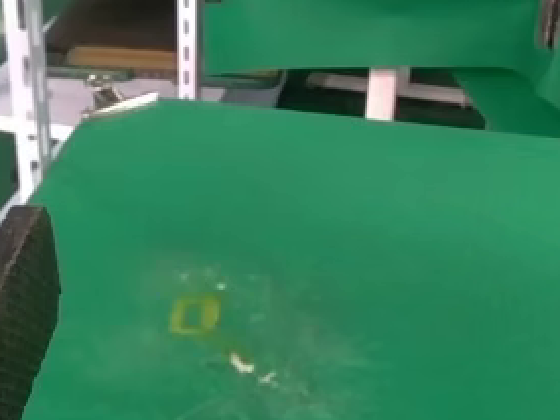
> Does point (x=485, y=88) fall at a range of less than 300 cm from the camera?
yep
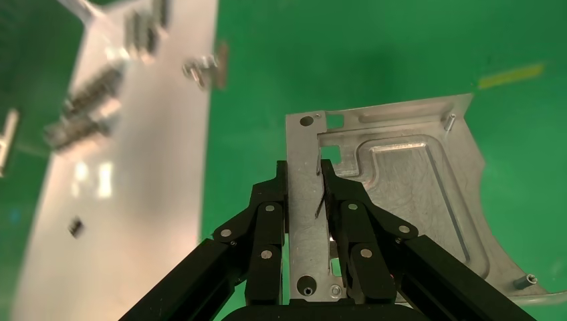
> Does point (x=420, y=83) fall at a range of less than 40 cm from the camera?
yep
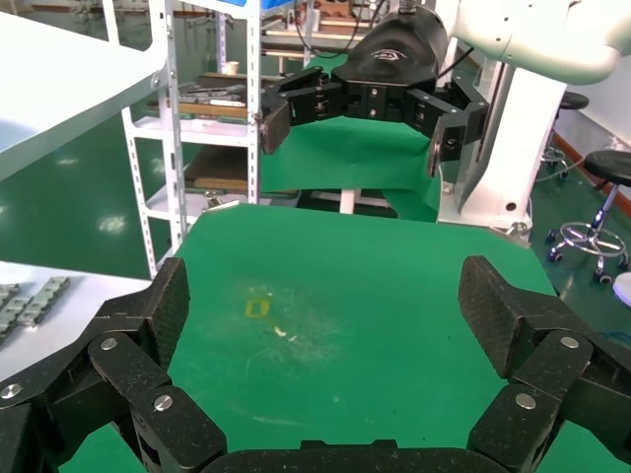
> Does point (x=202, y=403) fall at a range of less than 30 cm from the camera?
nope
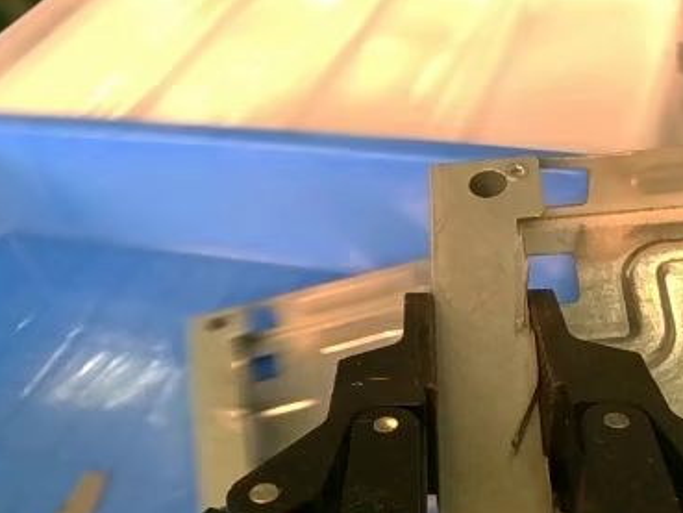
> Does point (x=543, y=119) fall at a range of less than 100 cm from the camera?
yep
